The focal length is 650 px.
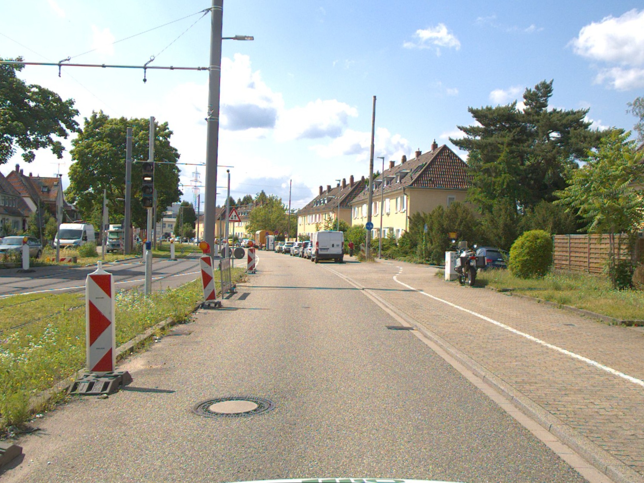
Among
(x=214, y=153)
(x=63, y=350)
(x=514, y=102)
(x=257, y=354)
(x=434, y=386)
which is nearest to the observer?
(x=434, y=386)

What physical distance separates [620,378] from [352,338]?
416cm

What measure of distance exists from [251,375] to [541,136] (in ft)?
168

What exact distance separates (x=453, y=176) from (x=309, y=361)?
52.5 m

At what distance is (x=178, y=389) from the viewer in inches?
274

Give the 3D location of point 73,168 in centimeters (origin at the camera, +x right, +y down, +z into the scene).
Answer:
(-2241, -625, 5848)

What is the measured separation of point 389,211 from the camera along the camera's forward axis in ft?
213

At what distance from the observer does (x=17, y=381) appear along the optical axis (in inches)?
264

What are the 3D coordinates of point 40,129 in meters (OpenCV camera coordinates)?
(-14.74, -5.60, 33.85)

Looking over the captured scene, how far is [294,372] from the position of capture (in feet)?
24.8

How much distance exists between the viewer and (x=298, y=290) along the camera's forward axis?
21026 mm

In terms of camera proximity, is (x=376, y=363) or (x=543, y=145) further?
(x=543, y=145)

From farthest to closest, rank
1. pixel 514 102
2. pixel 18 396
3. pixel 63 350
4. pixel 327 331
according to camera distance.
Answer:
pixel 514 102 → pixel 327 331 → pixel 63 350 → pixel 18 396

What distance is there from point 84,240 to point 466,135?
32856mm

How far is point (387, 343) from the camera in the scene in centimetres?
985

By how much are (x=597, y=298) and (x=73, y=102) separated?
28.2 metres

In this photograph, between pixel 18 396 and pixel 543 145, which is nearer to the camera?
pixel 18 396

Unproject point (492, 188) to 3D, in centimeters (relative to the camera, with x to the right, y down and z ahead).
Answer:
(1370, -404, 5220)

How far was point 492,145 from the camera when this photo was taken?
53766 mm

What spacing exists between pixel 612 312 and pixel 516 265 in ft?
36.5

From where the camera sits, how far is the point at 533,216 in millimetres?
48046

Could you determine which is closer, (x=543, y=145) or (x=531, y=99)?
(x=543, y=145)

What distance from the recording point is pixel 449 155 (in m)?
60.1
